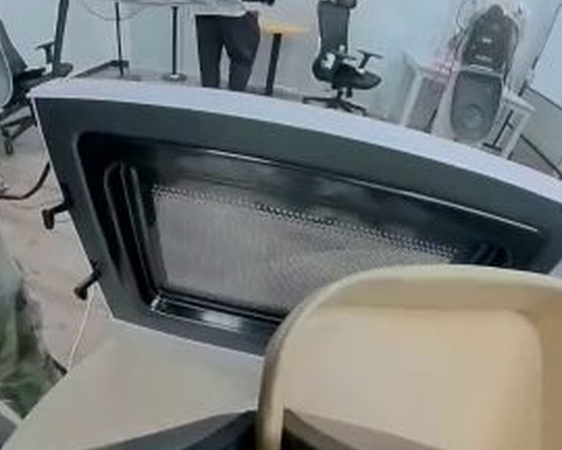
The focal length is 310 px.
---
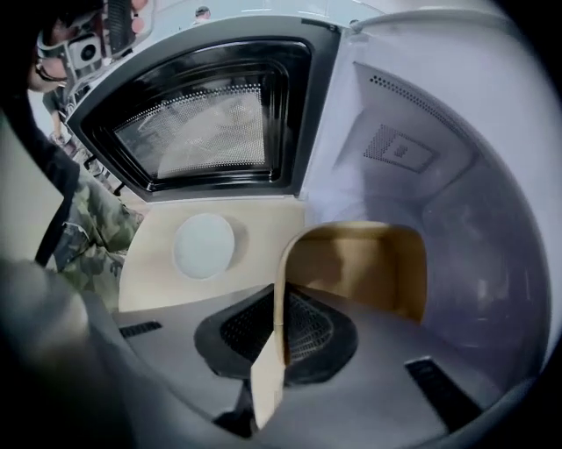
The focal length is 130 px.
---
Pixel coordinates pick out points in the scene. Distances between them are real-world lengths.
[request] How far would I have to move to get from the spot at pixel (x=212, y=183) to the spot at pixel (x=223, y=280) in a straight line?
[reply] It's about 0.6 feet.
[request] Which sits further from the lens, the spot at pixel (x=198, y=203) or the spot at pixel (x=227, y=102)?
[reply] The more distant is the spot at pixel (x=198, y=203).
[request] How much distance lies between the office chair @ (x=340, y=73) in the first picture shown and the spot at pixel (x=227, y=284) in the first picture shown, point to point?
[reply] I'd say 10.2 feet.
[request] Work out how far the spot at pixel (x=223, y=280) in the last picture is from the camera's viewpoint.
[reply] I'd say 0.7 feet.
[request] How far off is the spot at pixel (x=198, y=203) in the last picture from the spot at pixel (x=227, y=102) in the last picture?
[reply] ~0.7 feet
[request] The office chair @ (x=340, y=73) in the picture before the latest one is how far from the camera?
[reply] I'd say 9.6 feet.
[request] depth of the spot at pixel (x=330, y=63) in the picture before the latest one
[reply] Roughly 9.5 feet.
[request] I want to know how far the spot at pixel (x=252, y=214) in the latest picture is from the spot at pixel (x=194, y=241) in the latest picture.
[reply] Around 0.4 feet, point to point.
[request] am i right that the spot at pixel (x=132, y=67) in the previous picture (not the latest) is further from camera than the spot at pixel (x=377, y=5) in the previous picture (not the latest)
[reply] yes
